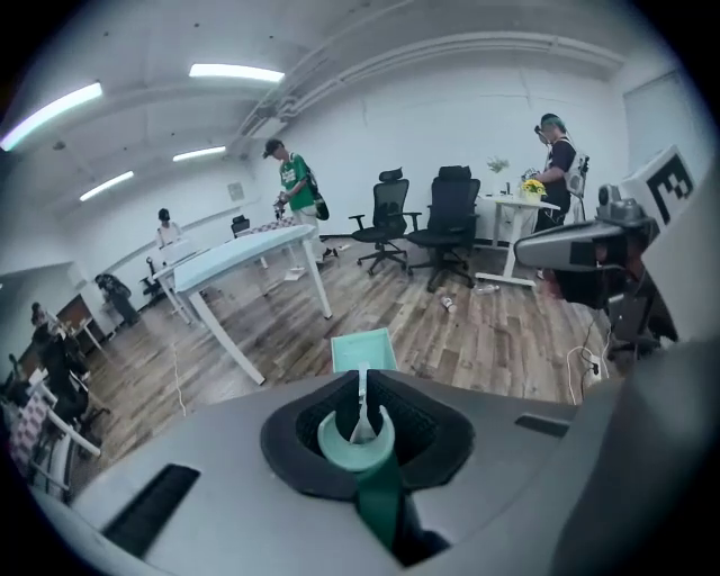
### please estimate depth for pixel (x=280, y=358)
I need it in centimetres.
108.3 centimetres.

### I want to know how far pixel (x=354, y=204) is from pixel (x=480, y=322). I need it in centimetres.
302.3 centimetres.

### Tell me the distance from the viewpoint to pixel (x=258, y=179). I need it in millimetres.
4257 millimetres.

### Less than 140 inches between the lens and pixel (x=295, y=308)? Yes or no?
Yes.

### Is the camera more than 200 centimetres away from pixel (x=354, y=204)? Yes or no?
Yes.

